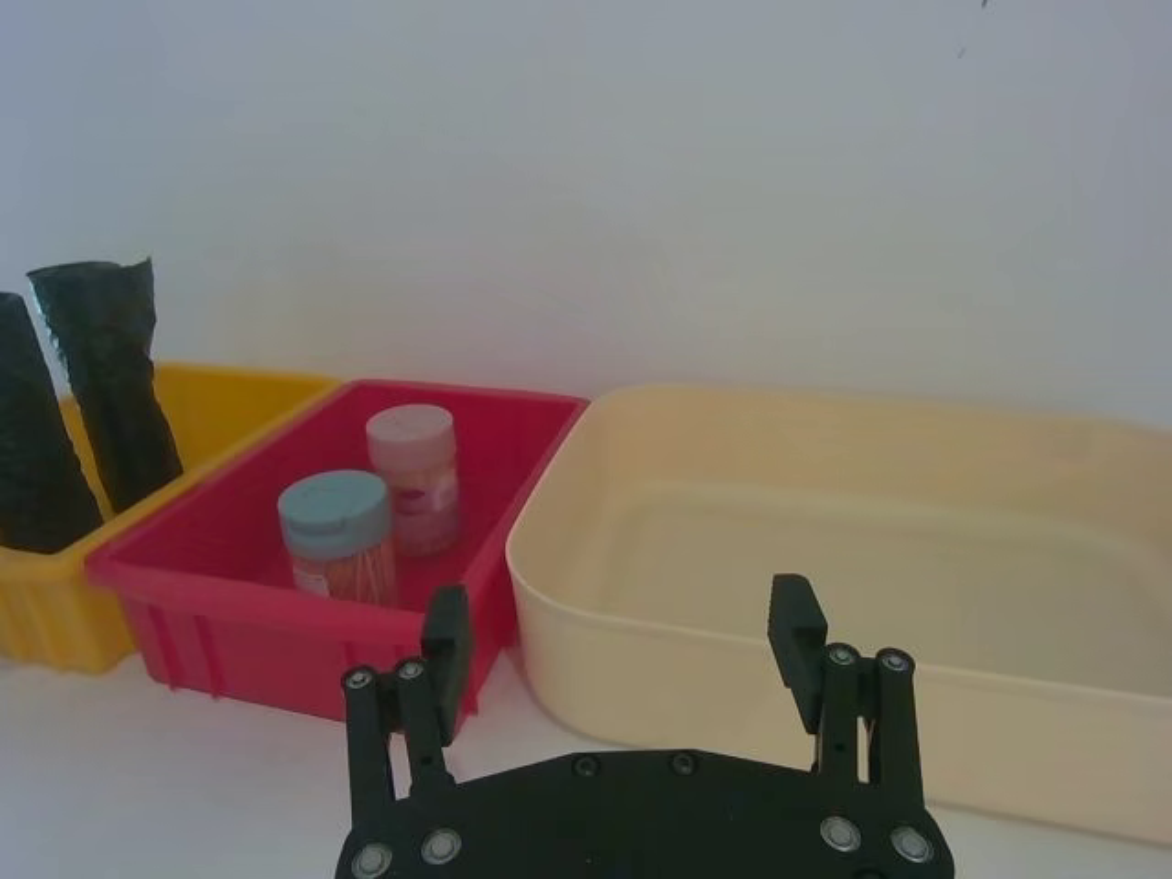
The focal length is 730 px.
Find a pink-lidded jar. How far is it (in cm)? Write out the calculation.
Position in the image: (409, 438)
Edge pixels: (407, 405), (424, 554)
Size in the image = sqrt((424 - 407)**2 + (554 - 405)**2) = 150 px
Actual size ~ 8.9 cm
Distance from the camera = focal length * actual size / size in the image = 730 * 8.9 / 150 = 43.3 cm
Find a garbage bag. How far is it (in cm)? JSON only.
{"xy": [96, 303], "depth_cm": 41.4}
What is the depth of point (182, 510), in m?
0.360
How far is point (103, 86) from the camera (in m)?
0.537
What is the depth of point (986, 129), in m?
0.420
